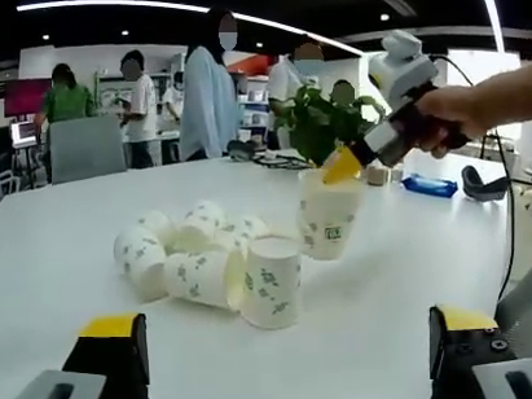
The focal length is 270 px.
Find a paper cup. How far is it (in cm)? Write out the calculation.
Pixel: (326, 213)
Opposite edges: (298, 214), (355, 216)
Span in pixels = sqrt((355 - 298)**2 + (216 - 214)**2) = 57 px
True span ~ 6.1 cm
Depth = focal length * true span / span in pixels = 270 * 6.1 / 57 = 28.9 cm
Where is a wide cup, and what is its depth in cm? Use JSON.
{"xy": [209, 277], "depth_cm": 26.9}
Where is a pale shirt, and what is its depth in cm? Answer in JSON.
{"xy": [211, 108], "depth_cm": 140.4}
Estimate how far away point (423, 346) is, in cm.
22.1
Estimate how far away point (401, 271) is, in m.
0.366
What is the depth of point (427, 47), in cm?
497.5
